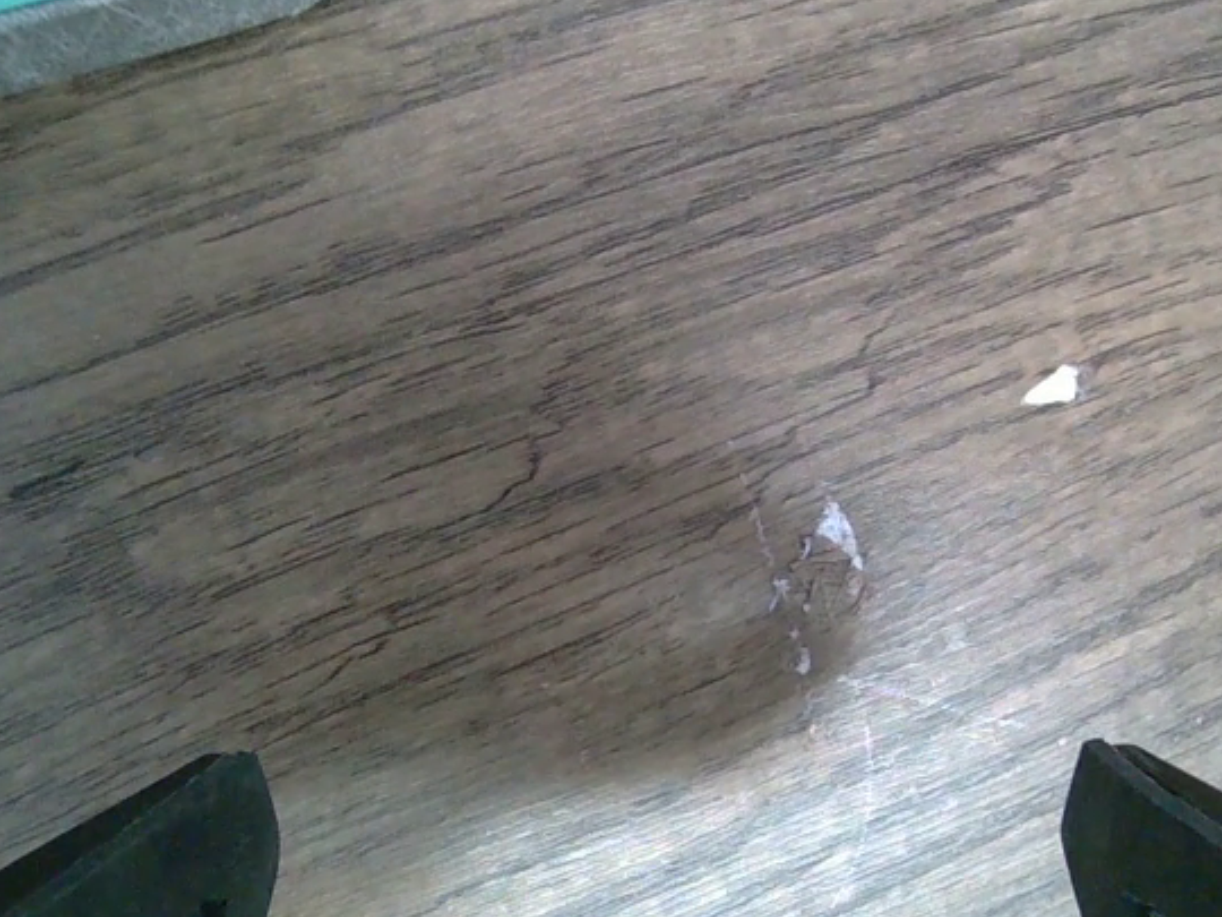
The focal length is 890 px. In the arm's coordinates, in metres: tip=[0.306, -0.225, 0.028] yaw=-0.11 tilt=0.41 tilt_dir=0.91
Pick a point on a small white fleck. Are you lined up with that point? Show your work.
Small white fleck: at (1055, 390)
Going straight down, the gripper lands at: (636, 734)
Error right in the picture ≈ 0.060 m
Error up in the picture ≈ 0.044 m
Picture right, in the arm's axes = (cos(yaw), sin(yaw)) = (cos(-0.11), sin(-0.11)) = (0.994, -0.110)
Picture up, in the arm's axes = (-sin(yaw), cos(yaw)) = (0.110, 0.994)
Move = error right × picture right + error up × picture up = 0.060 × (0.994, -0.110) + 0.044 × (0.110, 0.994) = (0.064, 0.037) m
Target = tip + move = (0.306, -0.225) + (0.064, 0.037) = (0.370, -0.188) m
Distance to move = √(0.064² + 0.037²) = 0.074 m
Lined up (within 0.02 m)? 0.074 ≥ 0.02, so no
